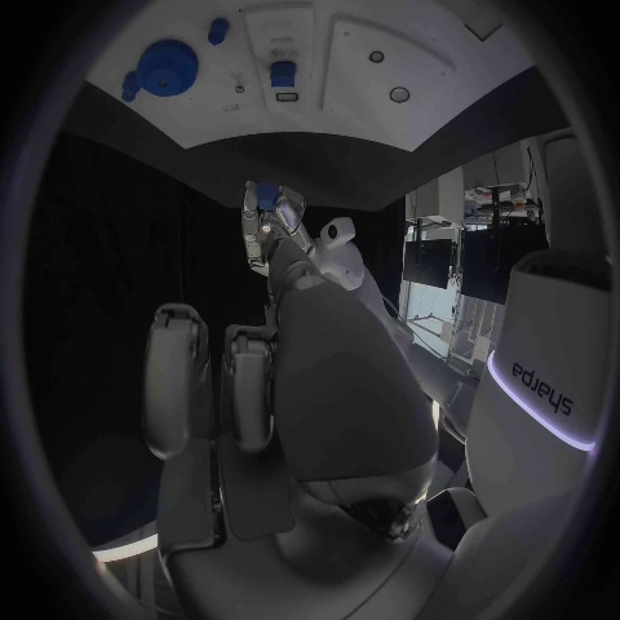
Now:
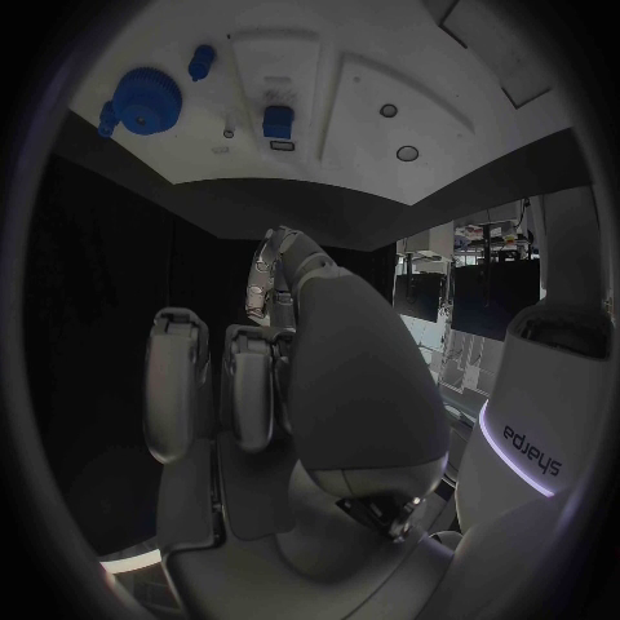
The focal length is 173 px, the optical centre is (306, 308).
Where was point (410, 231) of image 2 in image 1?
[415, 182]
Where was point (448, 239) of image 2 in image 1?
[458, 203]
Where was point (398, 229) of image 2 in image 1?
[403, 180]
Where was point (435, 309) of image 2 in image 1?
[446, 277]
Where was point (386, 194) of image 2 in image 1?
[387, 140]
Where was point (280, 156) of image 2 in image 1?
[286, 107]
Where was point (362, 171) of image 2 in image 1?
[361, 116]
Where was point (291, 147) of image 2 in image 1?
[295, 98]
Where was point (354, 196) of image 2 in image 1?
[357, 146]
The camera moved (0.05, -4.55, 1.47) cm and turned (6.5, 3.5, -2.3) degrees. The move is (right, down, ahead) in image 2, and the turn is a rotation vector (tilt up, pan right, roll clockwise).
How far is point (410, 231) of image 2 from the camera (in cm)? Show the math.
In image 1: (415, 182)
Lens distortion: too large to triangulate
Depth by eye ≈ 37.1 cm
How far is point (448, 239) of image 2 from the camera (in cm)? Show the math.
In image 1: (458, 203)
Lens distortion: too large to triangulate
Depth by eye ≈ 147.8 cm
